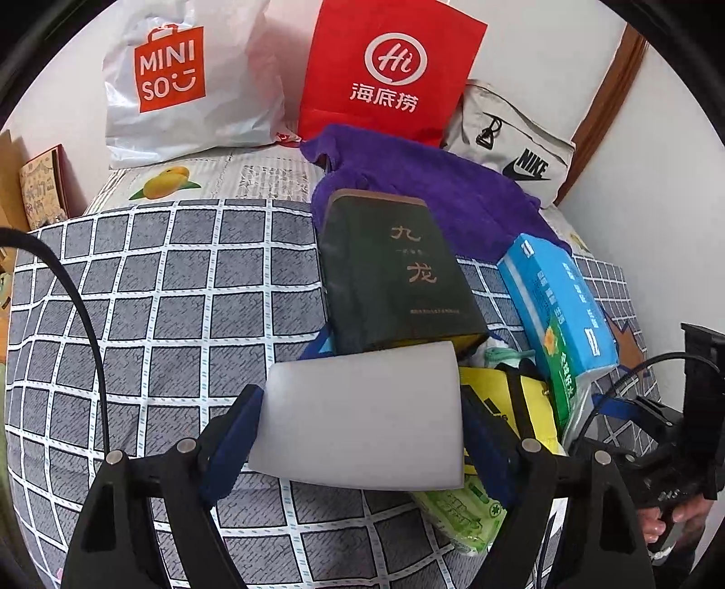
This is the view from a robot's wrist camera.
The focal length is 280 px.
Under 10 centimeters from the camera, the checked bedcover at (159, 295)?
(1) No
(2) Yes
Answer: 1
The surface at (564, 234) — depth?
(1) 44.4 centimeters
(2) 66.0 centimeters
(3) 98.1 centimeters
Answer: 1
Which is nearer in depth, the white foam at (363, 417) or the surface at (292, 498)?
(1) the white foam at (363, 417)
(2) the surface at (292, 498)
Answer: 1
which is nearer, the surface at (586, 290) or the surface at (480, 155)
(1) the surface at (586, 290)
(2) the surface at (480, 155)
Answer: 1
What's the distance to the surface at (481, 528) from the camera position?
(1) 11.1 centimeters
(2) 7.2 centimeters
Answer: 1
What depth would a depth sensor at the camera report for the surface at (394, 244)?
(1) 9.2 centimeters
(2) 16.2 centimeters
Answer: 2
Could you estimate how far the surface at (369, 157) is from the camera?
(1) 61.0 centimeters
(2) 204.3 centimeters
(3) 111.6 centimeters
(4) 33.3 centimeters
Answer: 4
